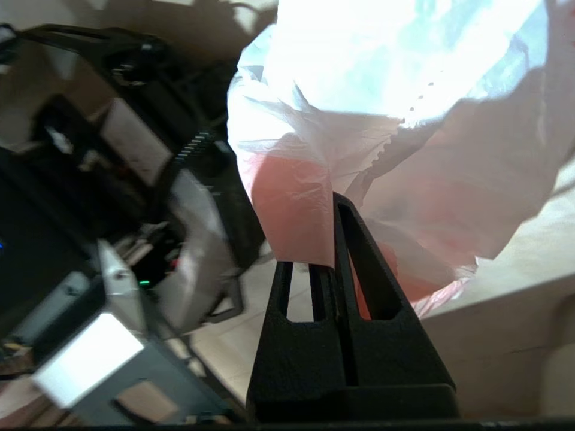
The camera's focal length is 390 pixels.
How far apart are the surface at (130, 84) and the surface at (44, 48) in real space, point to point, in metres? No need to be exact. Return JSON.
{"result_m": 0.11}
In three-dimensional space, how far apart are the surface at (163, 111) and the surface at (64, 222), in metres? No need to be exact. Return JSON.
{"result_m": 0.17}
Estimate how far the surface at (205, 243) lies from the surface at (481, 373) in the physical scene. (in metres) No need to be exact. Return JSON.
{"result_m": 0.59}
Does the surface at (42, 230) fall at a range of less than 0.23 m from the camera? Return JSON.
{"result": false}
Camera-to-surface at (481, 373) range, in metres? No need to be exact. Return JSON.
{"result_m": 0.74}
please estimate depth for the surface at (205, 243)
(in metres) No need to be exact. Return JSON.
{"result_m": 0.54}
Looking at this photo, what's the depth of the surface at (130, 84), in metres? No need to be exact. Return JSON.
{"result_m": 0.48}
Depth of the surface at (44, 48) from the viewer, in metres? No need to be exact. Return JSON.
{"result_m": 0.47}
